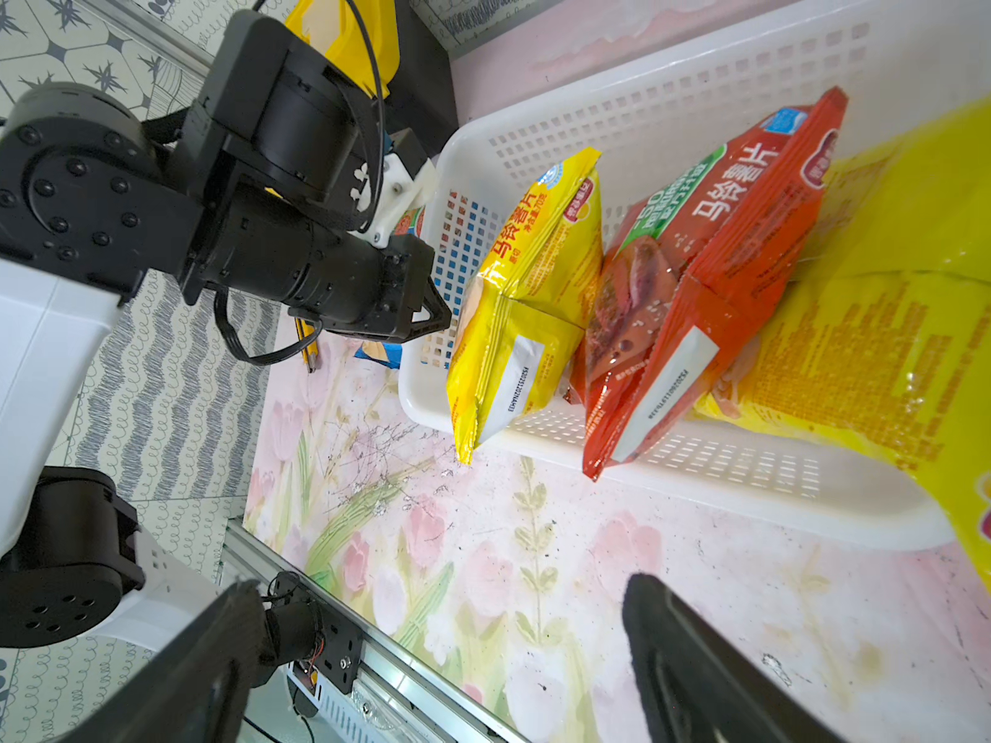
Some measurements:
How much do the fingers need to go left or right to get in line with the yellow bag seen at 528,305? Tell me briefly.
4.5 cm right, roughly.

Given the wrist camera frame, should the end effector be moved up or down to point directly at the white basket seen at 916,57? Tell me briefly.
Head up to aim at the white basket seen at 916,57.

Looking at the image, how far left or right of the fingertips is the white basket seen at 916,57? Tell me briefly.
My estimate is 24.7 cm right.

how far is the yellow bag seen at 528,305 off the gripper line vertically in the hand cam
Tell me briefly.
Just 1.7 cm up.

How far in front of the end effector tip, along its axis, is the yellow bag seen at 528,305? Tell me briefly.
14.2 cm ahead.

